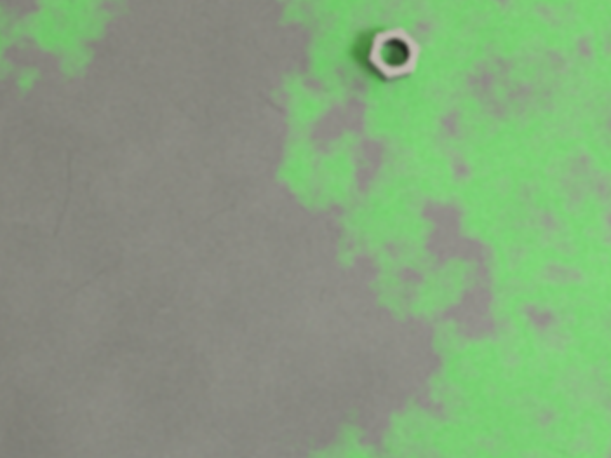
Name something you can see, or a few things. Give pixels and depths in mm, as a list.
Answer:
- nut [403,45]: 408 mm

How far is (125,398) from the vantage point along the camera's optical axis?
38.4 cm

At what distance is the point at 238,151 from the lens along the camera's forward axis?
1.315 feet

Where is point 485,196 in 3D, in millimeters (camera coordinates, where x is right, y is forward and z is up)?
(77, 408, 14)

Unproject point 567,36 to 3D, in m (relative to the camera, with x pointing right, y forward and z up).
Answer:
(0.114, 0.420, 0.084)

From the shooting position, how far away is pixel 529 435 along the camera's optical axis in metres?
0.397

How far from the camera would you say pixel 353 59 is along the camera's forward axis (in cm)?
41.0

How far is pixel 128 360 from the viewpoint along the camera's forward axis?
15.19 inches

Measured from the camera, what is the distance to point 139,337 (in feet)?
1.271

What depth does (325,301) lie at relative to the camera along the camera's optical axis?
396mm

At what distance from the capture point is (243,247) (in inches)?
15.58
